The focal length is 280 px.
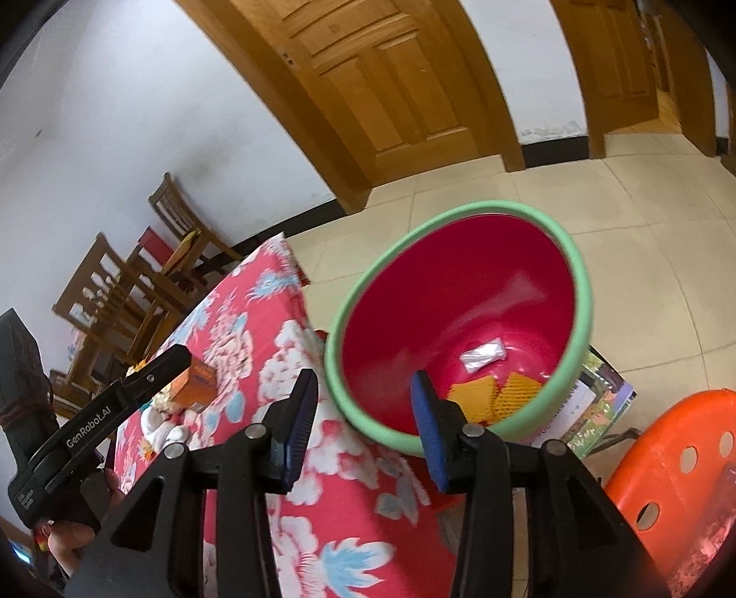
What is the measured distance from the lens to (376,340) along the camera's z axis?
0.333 metres

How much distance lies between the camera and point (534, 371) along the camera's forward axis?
362mm

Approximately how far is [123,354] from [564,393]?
4.801ft

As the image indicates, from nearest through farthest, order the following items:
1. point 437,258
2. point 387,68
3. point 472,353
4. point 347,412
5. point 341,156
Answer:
point 347,412
point 437,258
point 472,353
point 387,68
point 341,156

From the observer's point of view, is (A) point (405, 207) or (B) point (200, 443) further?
(A) point (405, 207)

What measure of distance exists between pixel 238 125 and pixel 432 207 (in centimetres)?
109.6

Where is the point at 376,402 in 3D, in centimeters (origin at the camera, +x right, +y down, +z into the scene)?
(0.8, 10.5, 27.5)

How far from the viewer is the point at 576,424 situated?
0.294 meters

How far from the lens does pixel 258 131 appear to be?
120.9 cm

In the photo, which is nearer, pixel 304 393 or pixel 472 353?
pixel 304 393

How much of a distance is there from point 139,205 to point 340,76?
1939 mm

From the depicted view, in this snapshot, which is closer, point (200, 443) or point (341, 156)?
point (200, 443)

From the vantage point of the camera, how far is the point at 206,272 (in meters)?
2.232

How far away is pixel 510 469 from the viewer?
0.203ft

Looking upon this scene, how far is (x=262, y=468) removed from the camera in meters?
0.065

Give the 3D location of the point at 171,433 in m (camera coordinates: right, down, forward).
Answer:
(-0.235, 0.160, 0.251)

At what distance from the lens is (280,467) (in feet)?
0.217

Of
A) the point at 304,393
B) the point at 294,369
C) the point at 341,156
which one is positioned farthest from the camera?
the point at 341,156

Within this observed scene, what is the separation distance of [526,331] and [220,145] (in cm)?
169.3

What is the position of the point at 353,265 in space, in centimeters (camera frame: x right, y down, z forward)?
(-6.3, -15.2, 127.6)

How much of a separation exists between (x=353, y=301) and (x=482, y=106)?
4.320 feet

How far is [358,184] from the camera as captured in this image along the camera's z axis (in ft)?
4.999

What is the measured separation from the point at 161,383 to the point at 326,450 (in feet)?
0.404
